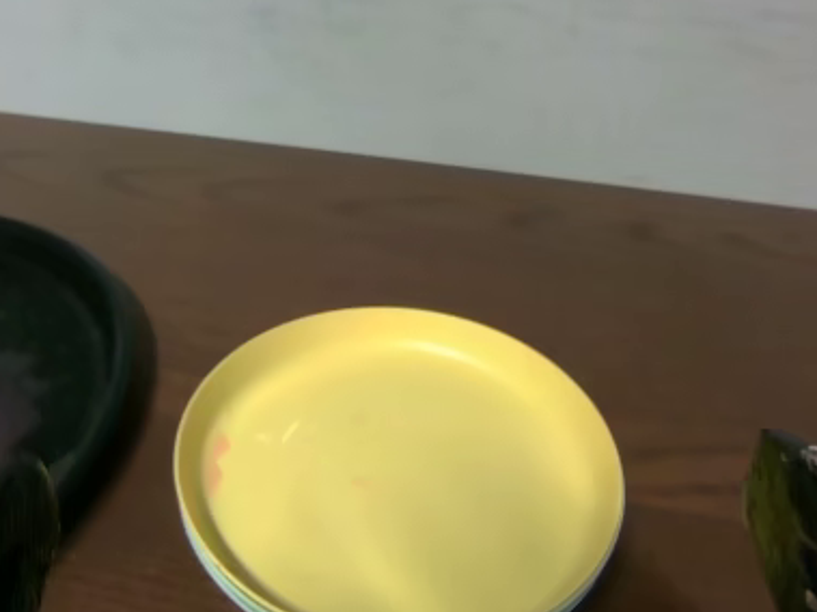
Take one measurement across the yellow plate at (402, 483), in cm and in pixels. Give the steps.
Actual size ≈ 18.5 cm
Edge pixels: (175, 468), (621, 474)
Apparent size = √((621 - 175)² + (474 - 468)²) = 446 px
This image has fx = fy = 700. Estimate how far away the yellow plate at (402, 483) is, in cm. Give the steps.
Distance from the camera = focal length × actual size / apparent size = 700 × 18.5 / 446 = 29.0 cm
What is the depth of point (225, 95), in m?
0.627
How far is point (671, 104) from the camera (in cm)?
56.8
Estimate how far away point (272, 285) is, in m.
0.445
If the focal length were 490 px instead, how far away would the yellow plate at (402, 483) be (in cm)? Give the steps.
Distance from the camera = focal length × actual size / apparent size = 490 × 18.5 / 446 = 20.3 cm
